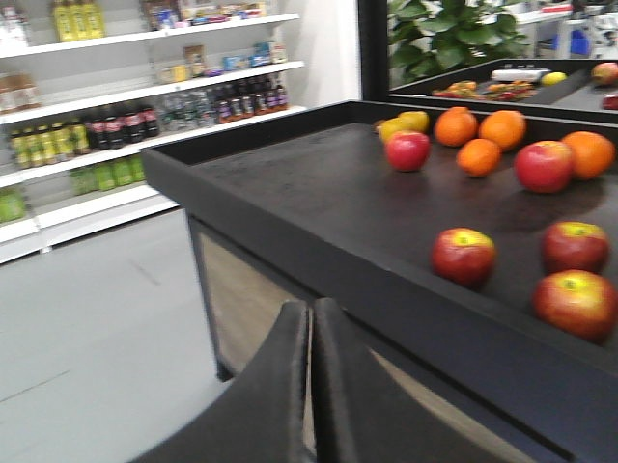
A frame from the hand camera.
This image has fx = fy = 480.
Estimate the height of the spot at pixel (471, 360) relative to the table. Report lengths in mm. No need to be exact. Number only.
22
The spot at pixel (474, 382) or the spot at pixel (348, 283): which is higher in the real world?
spot at pixel (348, 283)
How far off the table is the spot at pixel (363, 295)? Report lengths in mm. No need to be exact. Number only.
22
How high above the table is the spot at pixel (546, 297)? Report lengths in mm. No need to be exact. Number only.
71
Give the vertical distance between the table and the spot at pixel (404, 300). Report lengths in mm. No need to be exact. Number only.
49
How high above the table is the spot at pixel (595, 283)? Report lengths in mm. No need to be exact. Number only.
85
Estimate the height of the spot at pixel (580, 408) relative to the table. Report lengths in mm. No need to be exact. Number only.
34
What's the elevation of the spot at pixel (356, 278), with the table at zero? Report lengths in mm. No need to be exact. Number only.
42
